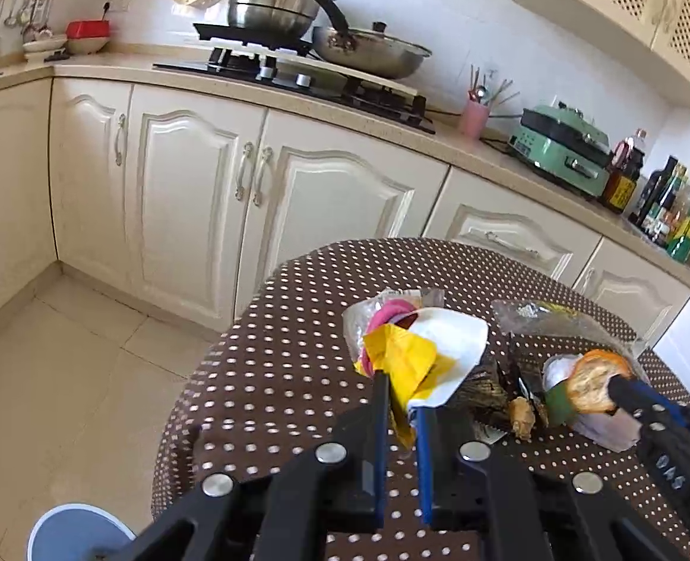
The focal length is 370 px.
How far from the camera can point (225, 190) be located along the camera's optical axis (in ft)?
2.743

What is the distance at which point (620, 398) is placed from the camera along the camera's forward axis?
0.508 feet

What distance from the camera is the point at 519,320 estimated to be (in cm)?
32.3

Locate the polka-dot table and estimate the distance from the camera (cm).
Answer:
(298, 366), 23.5 cm

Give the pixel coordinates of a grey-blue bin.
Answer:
(71, 545)

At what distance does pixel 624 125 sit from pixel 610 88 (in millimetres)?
159

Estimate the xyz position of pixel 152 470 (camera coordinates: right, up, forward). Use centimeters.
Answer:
(-50.2, -46.1, 73.5)

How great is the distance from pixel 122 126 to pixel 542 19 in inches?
53.48

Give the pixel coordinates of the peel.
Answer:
(593,375)

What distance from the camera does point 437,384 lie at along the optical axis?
0.116 m

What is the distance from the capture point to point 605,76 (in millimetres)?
921

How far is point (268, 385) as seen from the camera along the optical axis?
217mm

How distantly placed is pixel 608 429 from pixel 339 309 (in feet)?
0.800

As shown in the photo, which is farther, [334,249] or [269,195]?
[269,195]

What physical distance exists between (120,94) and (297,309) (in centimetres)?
89.3

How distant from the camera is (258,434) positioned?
7.32 inches

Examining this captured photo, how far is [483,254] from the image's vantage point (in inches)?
18.54

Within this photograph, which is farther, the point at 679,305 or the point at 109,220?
the point at 109,220

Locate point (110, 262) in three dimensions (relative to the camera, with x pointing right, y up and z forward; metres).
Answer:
(-0.788, 0.063, 1.039)

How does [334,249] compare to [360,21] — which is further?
[360,21]
